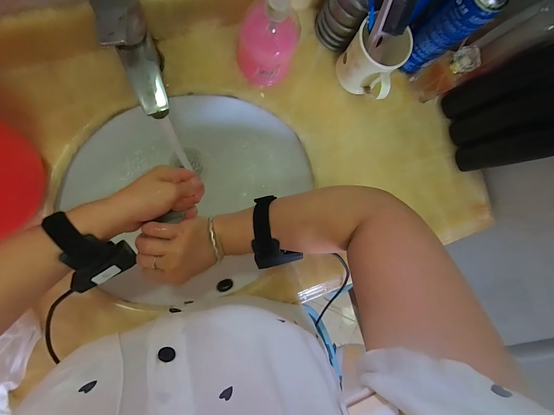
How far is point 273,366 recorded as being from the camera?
19.4 centimetres

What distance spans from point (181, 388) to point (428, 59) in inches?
21.37

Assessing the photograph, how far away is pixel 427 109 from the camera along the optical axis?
1.598 feet

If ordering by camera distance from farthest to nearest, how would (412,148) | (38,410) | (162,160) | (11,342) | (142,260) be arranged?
(162,160)
(412,148)
(11,342)
(142,260)
(38,410)

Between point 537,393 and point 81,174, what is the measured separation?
984 millimetres

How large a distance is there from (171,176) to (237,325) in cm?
20.2

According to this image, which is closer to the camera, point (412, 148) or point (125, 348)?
point (125, 348)

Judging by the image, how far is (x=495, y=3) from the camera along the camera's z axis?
337 millimetres

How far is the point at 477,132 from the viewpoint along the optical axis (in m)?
0.460

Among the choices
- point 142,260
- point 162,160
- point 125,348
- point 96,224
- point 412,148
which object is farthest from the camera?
point 162,160

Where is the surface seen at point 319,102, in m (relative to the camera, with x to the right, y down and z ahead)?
(0.073, -0.181, 0.465)

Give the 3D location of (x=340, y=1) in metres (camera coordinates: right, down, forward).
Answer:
(0.092, -0.300, 0.394)

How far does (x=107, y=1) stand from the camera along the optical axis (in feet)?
1.003

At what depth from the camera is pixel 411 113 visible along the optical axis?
48.0 centimetres

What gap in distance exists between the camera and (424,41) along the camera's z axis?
1.368 ft

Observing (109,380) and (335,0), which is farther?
(335,0)

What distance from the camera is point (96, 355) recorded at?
7.85 inches

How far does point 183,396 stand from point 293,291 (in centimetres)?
28.7

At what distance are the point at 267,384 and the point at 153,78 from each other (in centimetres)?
35.3

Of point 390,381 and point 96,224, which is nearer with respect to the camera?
point 390,381

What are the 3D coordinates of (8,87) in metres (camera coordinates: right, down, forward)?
(-0.368, -0.164, 0.371)

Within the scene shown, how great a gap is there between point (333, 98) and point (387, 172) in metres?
0.164

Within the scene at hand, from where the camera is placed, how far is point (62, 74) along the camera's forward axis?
393mm
